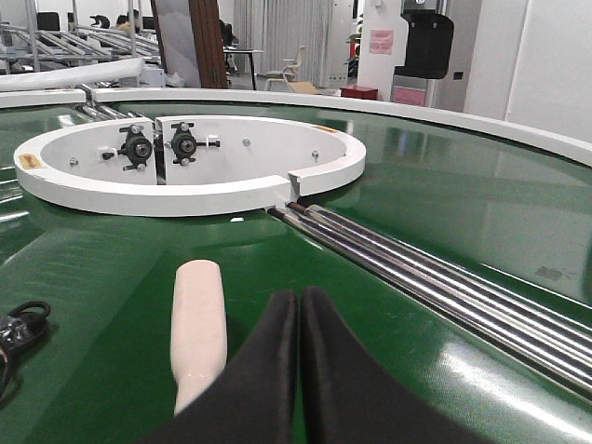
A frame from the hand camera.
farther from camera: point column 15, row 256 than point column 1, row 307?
Yes
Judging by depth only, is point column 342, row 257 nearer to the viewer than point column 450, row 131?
Yes
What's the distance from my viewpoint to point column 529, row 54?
343.3cm
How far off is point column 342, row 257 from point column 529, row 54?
357.5cm
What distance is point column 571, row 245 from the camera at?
63.4cm
